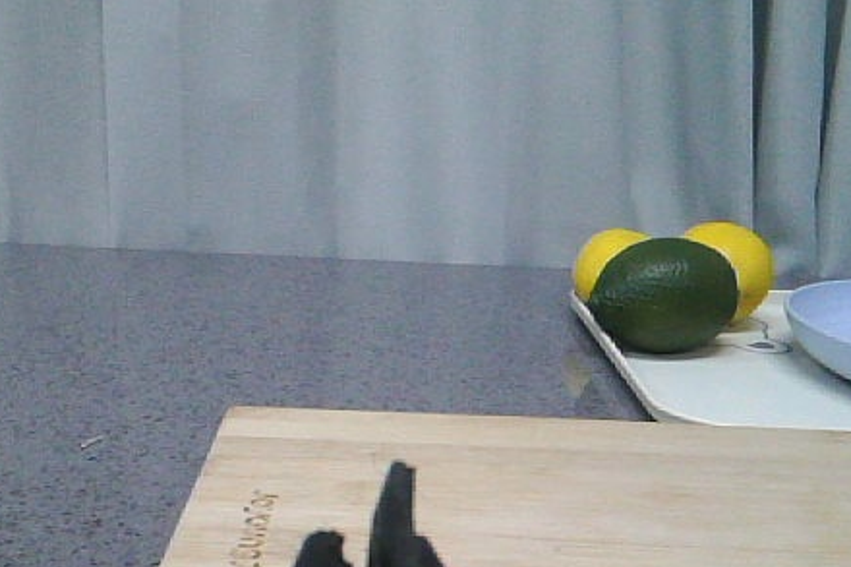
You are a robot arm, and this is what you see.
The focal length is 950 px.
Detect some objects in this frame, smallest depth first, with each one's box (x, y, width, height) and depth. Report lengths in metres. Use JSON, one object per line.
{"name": "yellow lemon", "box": [683, 221, 93, 102], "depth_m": 0.594}
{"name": "yellow lemon", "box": [572, 228, 78, 72], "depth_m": 0.606}

